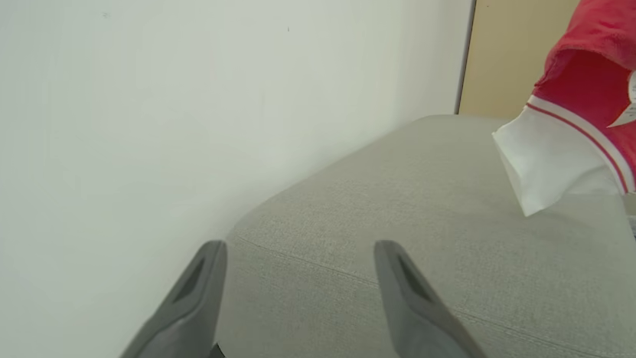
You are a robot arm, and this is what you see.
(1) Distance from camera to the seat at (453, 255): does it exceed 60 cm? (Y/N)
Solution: N
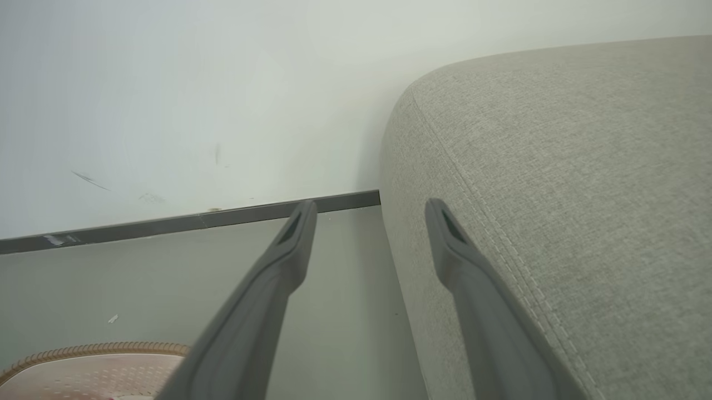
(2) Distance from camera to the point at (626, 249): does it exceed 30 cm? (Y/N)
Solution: N
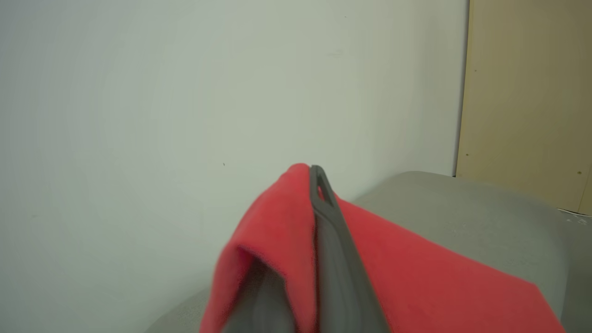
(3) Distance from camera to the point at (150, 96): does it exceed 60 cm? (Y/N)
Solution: N
